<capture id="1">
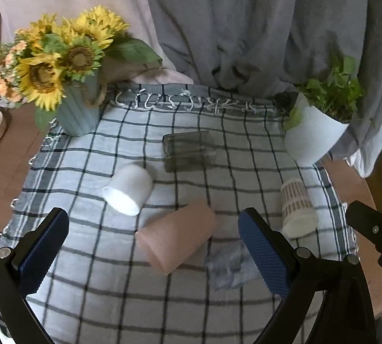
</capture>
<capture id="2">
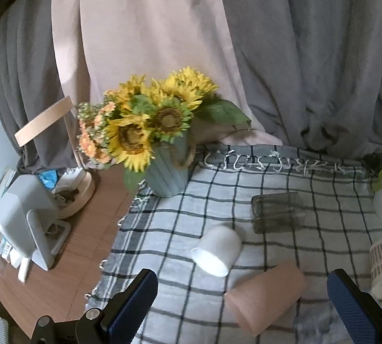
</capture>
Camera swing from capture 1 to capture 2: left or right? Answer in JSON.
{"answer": "left"}
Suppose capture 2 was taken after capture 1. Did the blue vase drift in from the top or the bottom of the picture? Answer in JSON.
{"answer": "the top"}
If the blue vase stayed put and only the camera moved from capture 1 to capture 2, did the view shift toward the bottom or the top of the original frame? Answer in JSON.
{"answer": "the top"}
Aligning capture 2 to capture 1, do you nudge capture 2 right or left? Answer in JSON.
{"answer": "left"}
